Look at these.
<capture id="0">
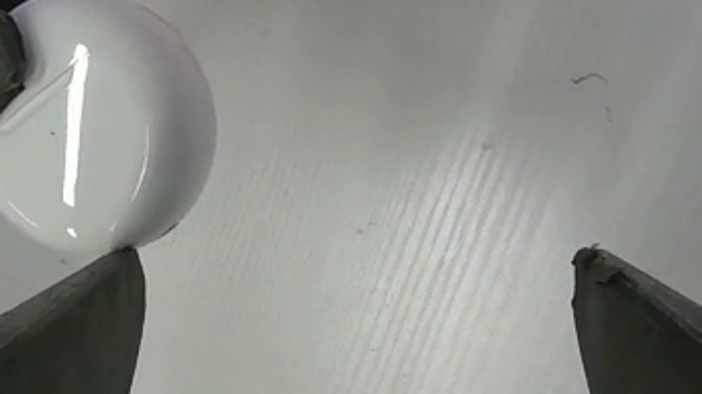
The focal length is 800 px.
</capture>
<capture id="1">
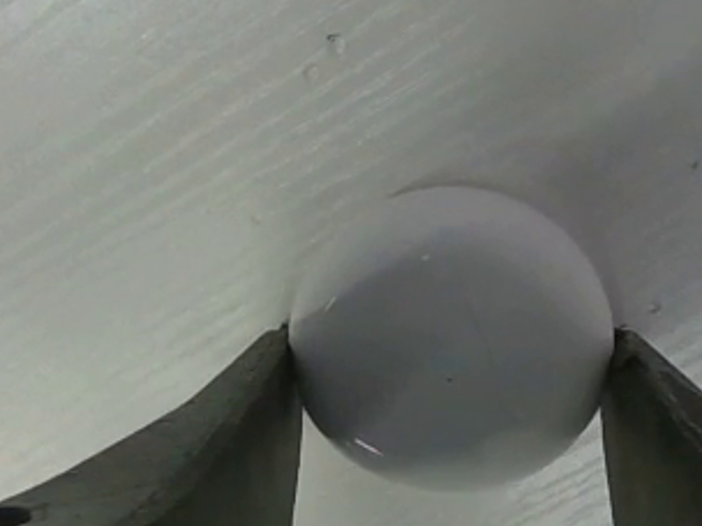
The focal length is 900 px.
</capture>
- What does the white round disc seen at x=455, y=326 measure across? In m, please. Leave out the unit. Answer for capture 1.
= 0.048
